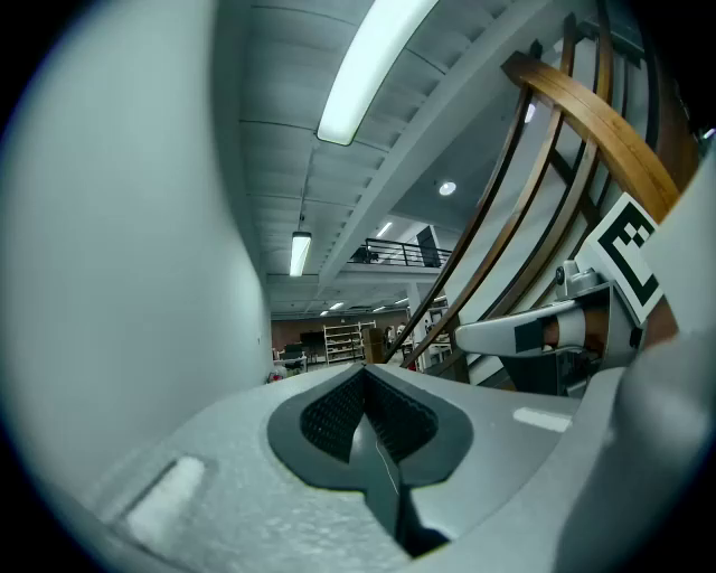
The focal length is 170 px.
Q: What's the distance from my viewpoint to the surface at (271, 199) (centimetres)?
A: 140.7 cm.
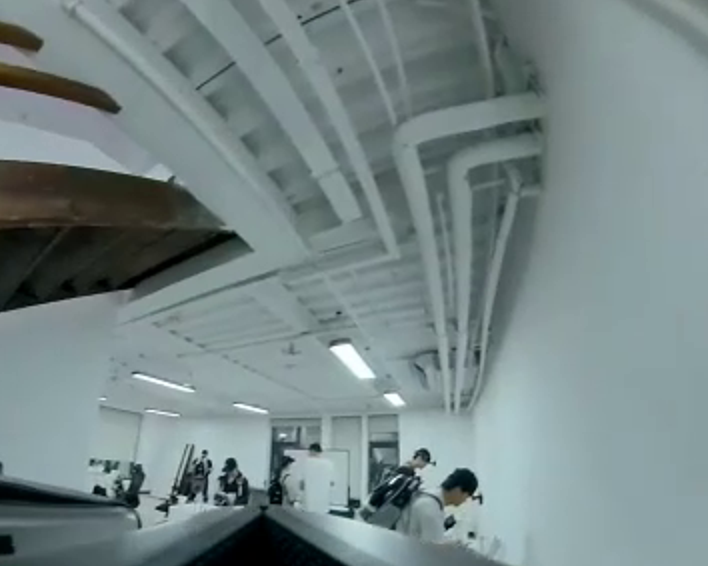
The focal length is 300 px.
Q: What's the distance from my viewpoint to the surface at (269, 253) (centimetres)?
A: 162.1 cm.
